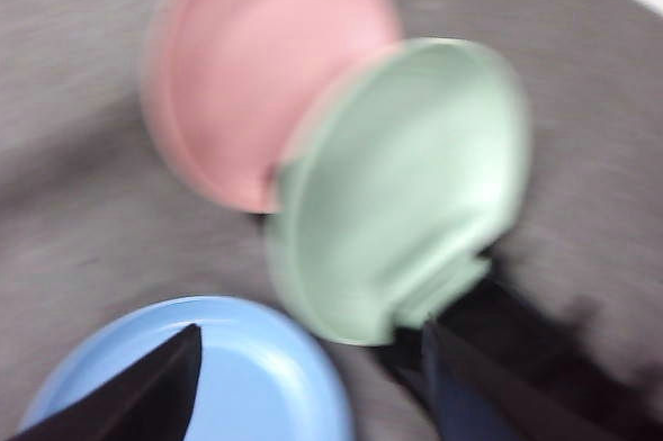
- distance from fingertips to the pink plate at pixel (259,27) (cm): 32
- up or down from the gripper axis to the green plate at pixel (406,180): down
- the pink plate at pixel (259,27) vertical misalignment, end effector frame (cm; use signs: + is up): 7
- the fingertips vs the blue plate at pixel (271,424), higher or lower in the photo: higher
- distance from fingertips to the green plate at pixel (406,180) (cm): 24
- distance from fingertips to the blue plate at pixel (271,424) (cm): 24
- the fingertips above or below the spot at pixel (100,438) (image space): above
